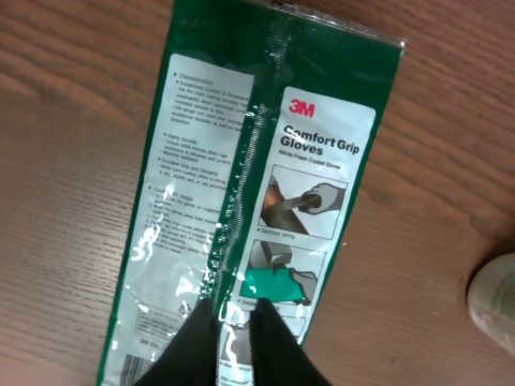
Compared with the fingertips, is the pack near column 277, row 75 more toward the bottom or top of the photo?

top

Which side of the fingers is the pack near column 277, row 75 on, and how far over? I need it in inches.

1.0 in right

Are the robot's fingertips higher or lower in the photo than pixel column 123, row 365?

higher

